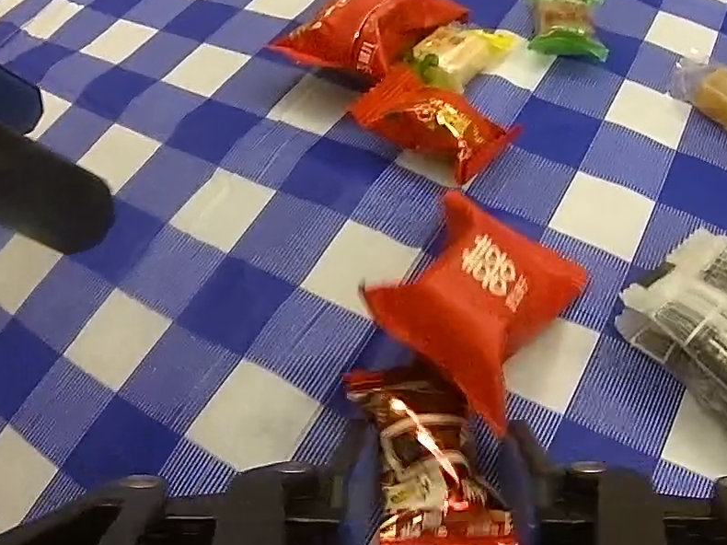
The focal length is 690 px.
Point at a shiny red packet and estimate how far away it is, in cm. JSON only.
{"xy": [416, 116], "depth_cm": 21.2}
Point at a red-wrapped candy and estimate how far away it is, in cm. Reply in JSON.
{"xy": [375, 17], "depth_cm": 23.0}
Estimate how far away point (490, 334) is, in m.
0.16
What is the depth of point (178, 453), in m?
0.17
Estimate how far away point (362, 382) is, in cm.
17.2
